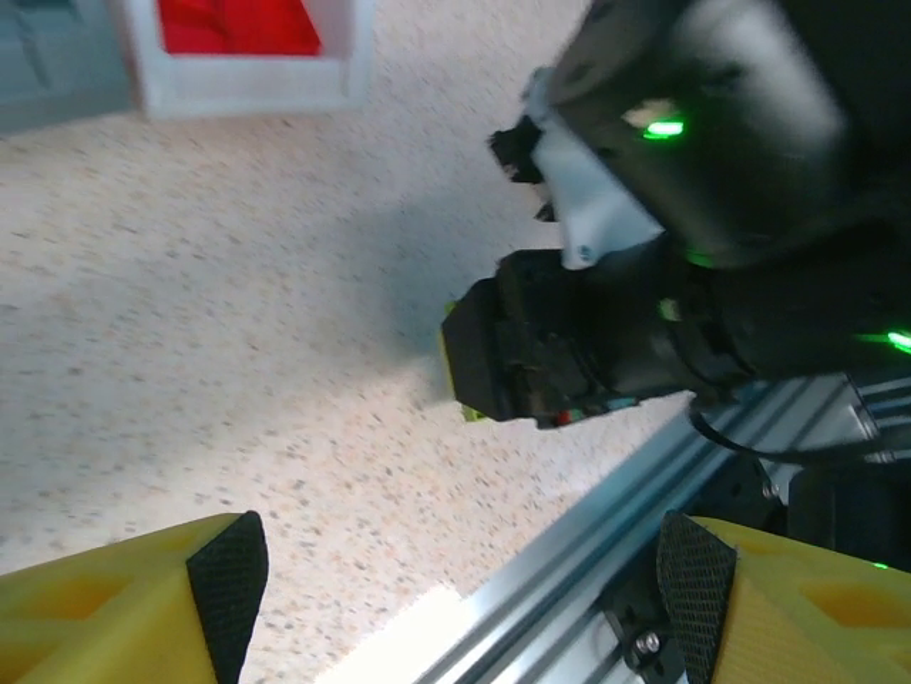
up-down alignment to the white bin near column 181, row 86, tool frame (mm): 62 up
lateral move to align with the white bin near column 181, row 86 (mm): 136 to the left
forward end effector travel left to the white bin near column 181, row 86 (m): 0.219
